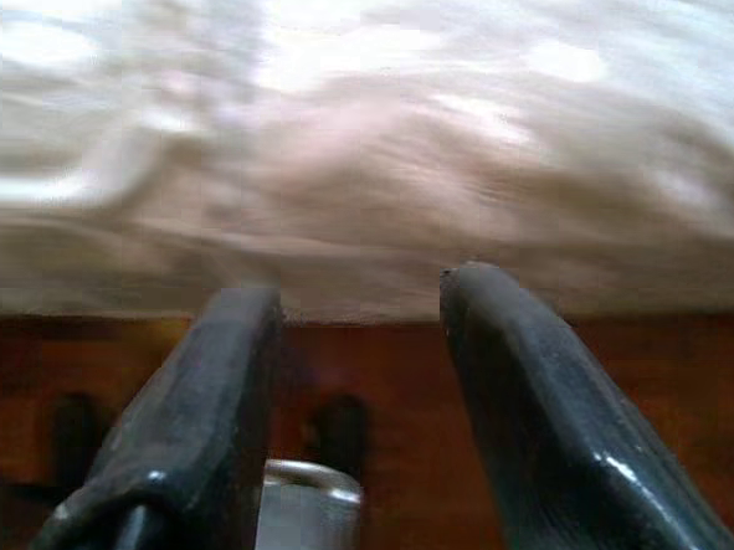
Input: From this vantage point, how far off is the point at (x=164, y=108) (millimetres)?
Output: 253 millimetres
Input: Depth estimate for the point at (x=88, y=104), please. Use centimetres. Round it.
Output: 25 centimetres
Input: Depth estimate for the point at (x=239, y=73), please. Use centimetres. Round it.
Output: 25 centimetres
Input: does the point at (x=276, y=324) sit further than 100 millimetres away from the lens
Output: no
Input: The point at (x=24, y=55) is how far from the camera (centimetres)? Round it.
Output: 25 centimetres
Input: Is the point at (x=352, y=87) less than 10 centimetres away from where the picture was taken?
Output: no
